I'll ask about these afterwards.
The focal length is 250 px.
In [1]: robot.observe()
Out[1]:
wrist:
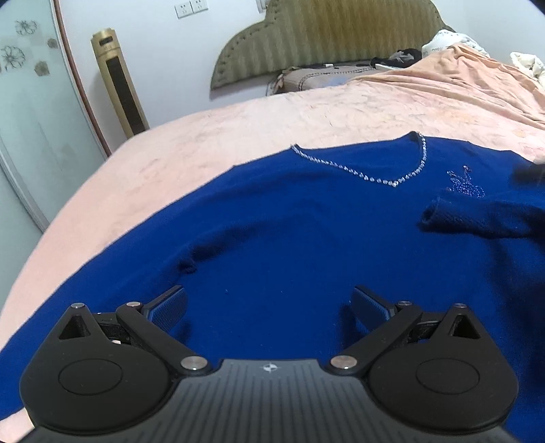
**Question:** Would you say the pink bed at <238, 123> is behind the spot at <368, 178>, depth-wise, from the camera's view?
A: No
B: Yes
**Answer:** B

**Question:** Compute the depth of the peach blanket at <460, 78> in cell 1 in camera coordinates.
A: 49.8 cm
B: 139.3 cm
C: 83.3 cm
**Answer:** A

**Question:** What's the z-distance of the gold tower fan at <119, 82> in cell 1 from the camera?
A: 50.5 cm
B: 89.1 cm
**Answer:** B

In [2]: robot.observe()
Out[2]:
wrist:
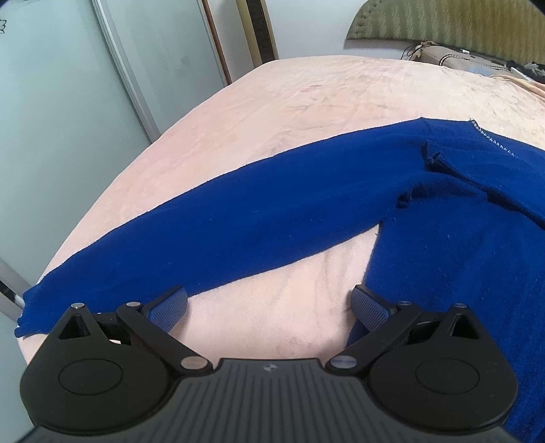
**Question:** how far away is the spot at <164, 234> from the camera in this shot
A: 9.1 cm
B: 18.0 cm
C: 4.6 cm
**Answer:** B

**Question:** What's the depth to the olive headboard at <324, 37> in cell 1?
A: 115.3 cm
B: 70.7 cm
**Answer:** A

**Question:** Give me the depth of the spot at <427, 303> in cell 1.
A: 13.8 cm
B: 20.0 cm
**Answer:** A

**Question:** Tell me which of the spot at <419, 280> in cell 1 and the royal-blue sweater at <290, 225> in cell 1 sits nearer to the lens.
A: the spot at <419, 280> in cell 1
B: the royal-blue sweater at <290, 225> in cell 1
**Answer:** A

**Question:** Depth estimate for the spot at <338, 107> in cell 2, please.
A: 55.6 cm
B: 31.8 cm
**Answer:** B

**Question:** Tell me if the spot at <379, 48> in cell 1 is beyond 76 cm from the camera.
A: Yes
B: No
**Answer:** A

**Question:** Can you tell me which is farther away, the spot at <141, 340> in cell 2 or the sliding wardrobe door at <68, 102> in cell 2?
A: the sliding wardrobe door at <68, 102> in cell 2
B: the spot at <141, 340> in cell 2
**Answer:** A

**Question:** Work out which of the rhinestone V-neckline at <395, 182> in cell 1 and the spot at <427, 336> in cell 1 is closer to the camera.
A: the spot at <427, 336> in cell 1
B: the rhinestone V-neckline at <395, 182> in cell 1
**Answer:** A

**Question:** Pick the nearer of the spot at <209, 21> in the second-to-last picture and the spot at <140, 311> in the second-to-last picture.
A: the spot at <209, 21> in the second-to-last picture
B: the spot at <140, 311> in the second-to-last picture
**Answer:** B

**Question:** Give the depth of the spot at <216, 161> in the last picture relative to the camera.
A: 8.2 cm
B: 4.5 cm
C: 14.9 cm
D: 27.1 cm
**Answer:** D

